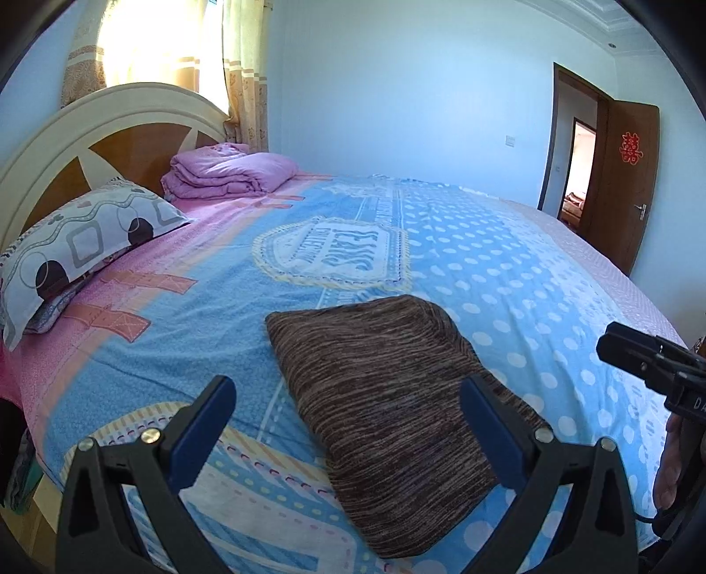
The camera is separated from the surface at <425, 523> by 13.1 centimeters.
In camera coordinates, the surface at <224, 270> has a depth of 45.0 centimeters.
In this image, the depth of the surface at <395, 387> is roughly 21.9 centimeters.
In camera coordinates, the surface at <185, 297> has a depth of 37.5 centimeters.
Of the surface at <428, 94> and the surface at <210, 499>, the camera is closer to the surface at <210, 499>.
